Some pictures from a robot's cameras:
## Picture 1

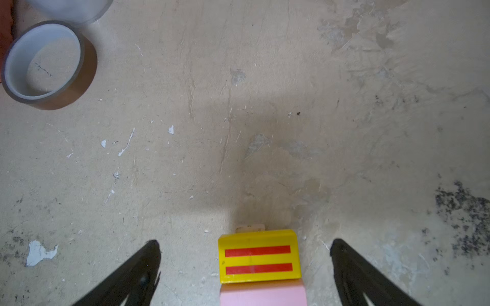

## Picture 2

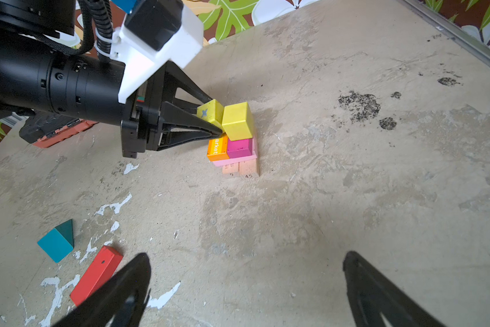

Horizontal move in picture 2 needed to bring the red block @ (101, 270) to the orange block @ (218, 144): right.
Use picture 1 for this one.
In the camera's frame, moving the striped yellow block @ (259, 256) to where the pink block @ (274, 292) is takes 10 millimetres to the right, 20 millimetres down and 5 millimetres back.
